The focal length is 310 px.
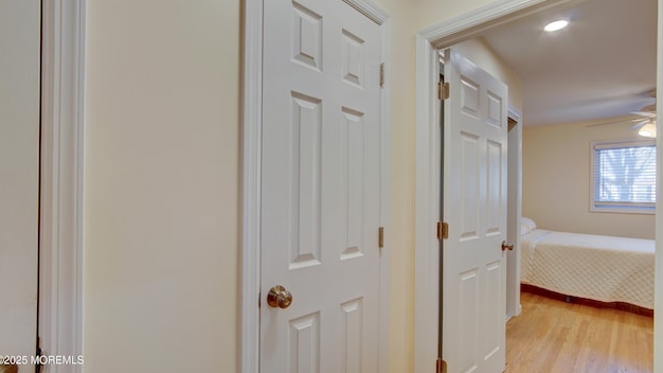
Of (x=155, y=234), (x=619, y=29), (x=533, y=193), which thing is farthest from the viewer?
(x=533, y=193)

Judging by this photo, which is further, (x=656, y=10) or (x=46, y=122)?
(x=656, y=10)

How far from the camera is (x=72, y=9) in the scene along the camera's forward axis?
644 millimetres

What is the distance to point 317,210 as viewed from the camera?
115 cm

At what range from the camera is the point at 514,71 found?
304 cm

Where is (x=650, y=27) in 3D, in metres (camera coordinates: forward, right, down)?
(2.23, 2.30, -1.15)

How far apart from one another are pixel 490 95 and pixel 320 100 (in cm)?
144

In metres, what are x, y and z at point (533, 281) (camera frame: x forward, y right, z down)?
(3.76, 2.45, 1.15)

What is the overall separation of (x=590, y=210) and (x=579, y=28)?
398cm

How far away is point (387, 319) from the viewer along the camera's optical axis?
1462mm

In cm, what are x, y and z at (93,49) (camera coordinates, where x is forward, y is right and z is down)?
(68, -52, -30)

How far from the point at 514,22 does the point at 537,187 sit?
16.9 ft

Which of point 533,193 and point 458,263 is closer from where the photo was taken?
point 458,263

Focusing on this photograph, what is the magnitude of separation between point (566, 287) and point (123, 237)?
4.36 m

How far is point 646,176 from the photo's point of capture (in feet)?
15.1

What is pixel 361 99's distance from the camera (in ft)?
4.35

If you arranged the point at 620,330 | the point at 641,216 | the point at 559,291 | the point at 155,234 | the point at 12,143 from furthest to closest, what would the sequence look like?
the point at 641,216 → the point at 559,291 → the point at 620,330 → the point at 155,234 → the point at 12,143

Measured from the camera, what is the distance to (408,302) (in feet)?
5.35

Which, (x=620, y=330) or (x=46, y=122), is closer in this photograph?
(x=46, y=122)

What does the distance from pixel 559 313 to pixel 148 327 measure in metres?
4.00

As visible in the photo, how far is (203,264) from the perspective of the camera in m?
0.86

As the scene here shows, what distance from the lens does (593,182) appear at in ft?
16.5

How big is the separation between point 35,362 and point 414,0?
1.99 meters
